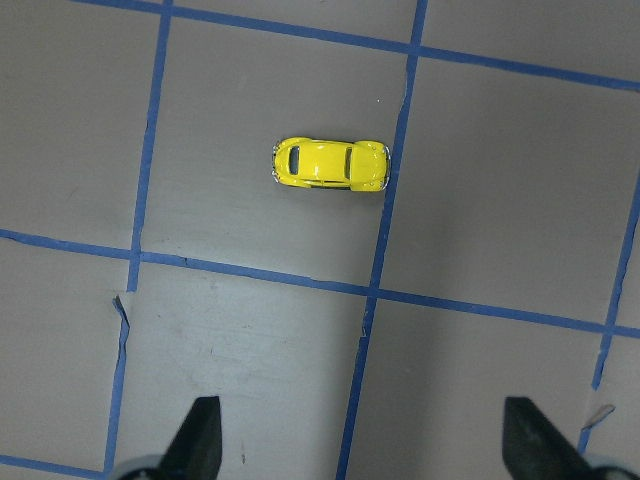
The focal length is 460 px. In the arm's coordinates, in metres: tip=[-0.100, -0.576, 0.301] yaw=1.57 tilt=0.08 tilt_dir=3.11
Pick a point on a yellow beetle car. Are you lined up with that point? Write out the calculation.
Yellow beetle car: at (305, 162)
Where the gripper would land: (337, 287)
Error right in the image ≈ -0.027 m
Error up in the image ≈ 0.121 m
Image right, in the arm's axes = (cos(yaw), sin(yaw)) = (cos(1.57), sin(1.57)) = (0.001, 1.000)
Image up, in the arm's axes = (-sin(yaw), cos(yaw)) = (-1.000, 0.001)
Move = error right × image right + error up × image up = -0.027 × (0.001, 1.000) + 0.121 × (-1.000, 0.001) = (-0.121, -0.027) m
Goal = tip + move = (-0.100, -0.576) + (-0.121, -0.027) = (-0.221, -0.603) m
Length of the move = √((-0.121)² + (-0.027)²) = 0.124 m
Lined up (within 0.02 m)? 0.124 ≥ 0.02, so no
